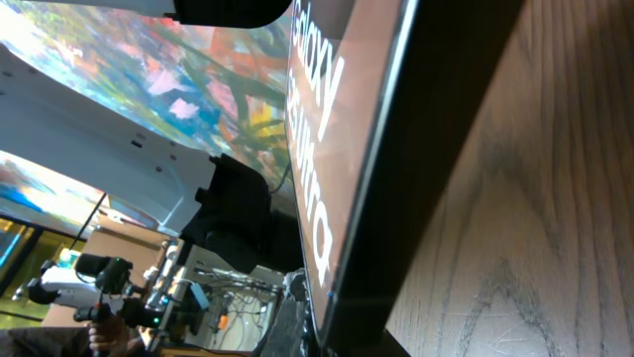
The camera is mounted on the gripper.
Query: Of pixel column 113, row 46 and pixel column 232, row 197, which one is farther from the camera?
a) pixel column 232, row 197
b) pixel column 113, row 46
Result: b
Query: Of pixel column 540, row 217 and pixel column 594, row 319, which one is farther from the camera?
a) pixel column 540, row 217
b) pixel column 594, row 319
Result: a
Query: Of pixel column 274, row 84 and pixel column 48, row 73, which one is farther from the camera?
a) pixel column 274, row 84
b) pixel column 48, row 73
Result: b
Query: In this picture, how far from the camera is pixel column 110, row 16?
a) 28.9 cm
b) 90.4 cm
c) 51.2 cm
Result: b
